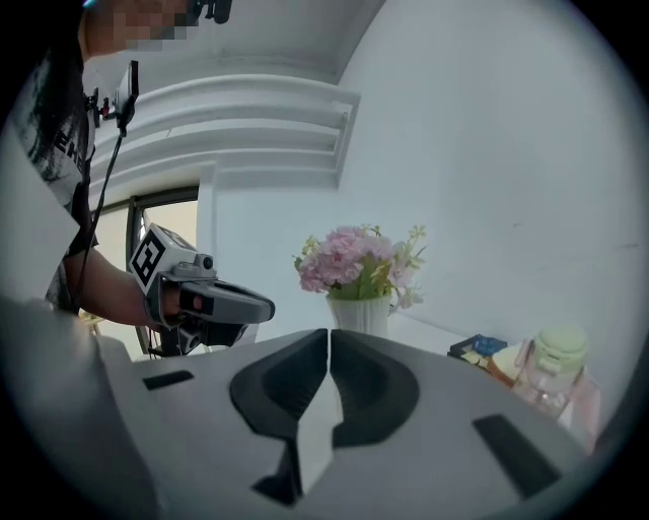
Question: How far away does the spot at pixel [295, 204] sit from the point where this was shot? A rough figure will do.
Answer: The spot at pixel [295, 204] is at a depth of 108 centimeters.

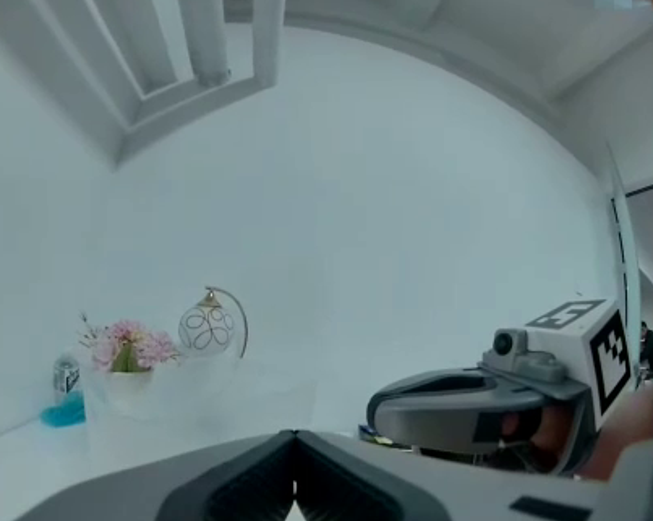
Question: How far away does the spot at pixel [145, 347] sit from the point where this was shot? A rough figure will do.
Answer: The spot at pixel [145, 347] is at a depth of 26 centimeters.

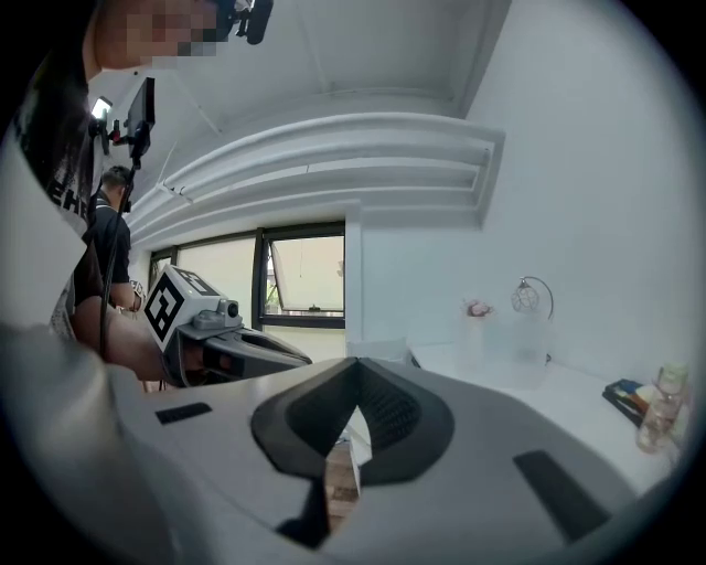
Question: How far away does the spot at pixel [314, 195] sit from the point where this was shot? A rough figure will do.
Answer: The spot at pixel [314, 195] is at a depth of 120 centimeters.

